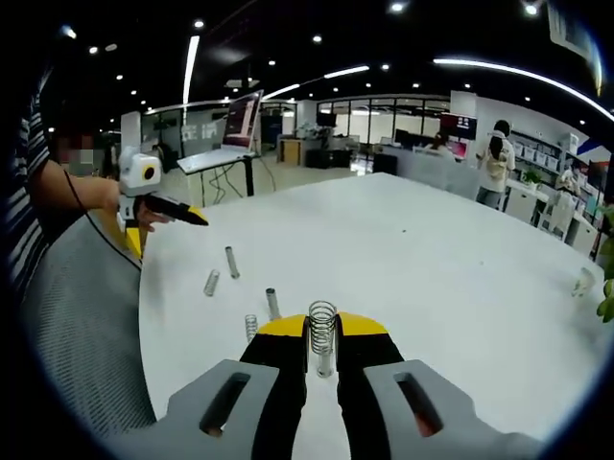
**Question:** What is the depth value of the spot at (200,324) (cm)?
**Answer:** 22.7 centimetres

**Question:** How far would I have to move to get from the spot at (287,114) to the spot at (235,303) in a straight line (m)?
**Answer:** 6.131 metres

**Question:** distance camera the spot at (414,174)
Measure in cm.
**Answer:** 113.4 centimetres

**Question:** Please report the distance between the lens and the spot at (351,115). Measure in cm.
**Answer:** 526.1 centimetres

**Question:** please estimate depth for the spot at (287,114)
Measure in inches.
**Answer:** 209.0 inches

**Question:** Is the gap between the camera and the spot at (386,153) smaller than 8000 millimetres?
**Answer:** yep

